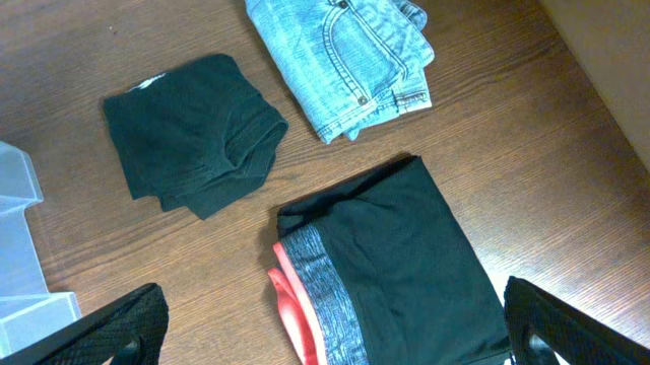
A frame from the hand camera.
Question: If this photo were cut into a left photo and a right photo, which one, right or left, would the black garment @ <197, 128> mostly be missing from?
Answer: Right.

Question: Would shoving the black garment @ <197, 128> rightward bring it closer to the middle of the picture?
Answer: Yes.

